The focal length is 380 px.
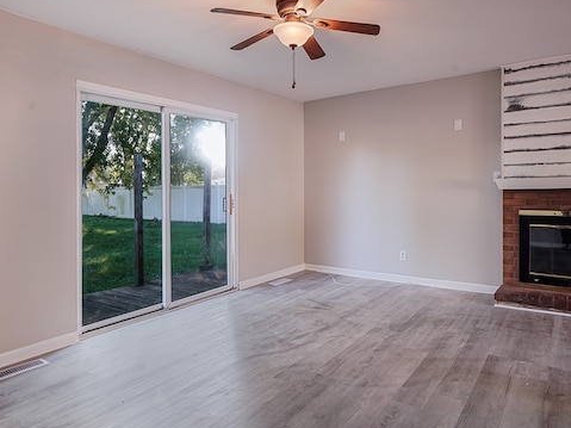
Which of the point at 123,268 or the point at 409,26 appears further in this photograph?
the point at 123,268

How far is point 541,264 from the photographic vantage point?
4.02 m

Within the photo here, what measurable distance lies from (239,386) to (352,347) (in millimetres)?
991

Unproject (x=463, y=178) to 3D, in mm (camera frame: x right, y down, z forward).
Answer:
(2160, -435, 4468)

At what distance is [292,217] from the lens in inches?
225

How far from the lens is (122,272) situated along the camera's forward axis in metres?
3.87

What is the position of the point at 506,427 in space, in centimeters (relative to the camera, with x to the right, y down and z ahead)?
(116, 112, 197)

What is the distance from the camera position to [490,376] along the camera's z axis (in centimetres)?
250

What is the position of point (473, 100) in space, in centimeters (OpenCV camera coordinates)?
(224, -135, 434)

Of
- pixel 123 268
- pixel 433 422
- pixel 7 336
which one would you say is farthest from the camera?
pixel 123 268

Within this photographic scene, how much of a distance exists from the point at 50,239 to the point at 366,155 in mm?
3822

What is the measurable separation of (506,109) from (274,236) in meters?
3.27

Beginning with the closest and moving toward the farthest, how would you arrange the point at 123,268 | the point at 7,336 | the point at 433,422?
1. the point at 433,422
2. the point at 7,336
3. the point at 123,268

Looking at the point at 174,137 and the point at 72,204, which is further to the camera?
the point at 174,137

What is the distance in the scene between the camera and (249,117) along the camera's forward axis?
4.92m

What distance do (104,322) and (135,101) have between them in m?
2.11

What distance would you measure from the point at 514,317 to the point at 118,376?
3478 millimetres

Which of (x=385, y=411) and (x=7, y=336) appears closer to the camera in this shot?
(x=385, y=411)

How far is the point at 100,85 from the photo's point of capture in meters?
3.41

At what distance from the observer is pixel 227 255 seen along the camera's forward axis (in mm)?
4803

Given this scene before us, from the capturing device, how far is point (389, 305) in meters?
4.06

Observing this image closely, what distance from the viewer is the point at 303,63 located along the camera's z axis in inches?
156

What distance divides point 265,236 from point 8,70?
3.24 m
